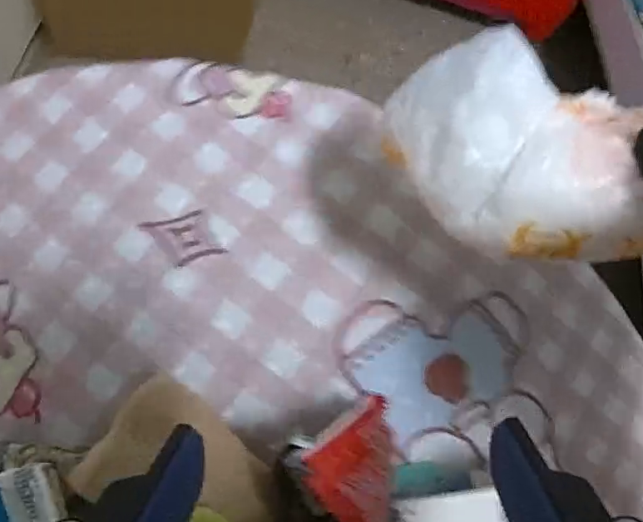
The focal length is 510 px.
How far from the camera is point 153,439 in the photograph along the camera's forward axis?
0.453ft

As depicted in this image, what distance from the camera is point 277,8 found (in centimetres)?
114.1

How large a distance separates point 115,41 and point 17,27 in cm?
21.8

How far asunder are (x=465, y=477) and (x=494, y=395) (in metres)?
0.037

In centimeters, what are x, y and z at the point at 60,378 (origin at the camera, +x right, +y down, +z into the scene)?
(-9.6, 4.1, 16.7)

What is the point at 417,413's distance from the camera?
0.634 ft

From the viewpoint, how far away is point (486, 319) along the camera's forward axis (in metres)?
0.213

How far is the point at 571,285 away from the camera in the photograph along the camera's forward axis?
230mm

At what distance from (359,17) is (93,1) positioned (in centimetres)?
65.2

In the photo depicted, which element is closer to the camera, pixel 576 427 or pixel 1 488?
pixel 1 488

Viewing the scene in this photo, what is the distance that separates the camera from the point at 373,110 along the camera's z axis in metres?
0.233

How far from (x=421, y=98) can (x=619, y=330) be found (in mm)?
168

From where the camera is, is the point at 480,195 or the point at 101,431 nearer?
the point at 480,195

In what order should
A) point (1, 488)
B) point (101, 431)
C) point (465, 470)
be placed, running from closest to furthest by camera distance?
point (1, 488)
point (101, 431)
point (465, 470)

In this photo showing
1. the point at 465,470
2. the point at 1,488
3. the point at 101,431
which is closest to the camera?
the point at 1,488

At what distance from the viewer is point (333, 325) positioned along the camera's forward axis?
19.7cm

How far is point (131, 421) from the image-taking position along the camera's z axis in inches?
5.46

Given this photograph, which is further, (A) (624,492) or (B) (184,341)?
(A) (624,492)

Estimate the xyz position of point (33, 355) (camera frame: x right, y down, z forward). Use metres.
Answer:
(-0.108, 0.033, 0.167)

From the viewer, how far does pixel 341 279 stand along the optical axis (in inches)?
8.00

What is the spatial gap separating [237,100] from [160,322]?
0.337ft

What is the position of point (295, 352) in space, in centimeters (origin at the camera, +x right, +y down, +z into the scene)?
(-1.0, 3.4, 19.0)

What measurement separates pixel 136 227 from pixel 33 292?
0.048m
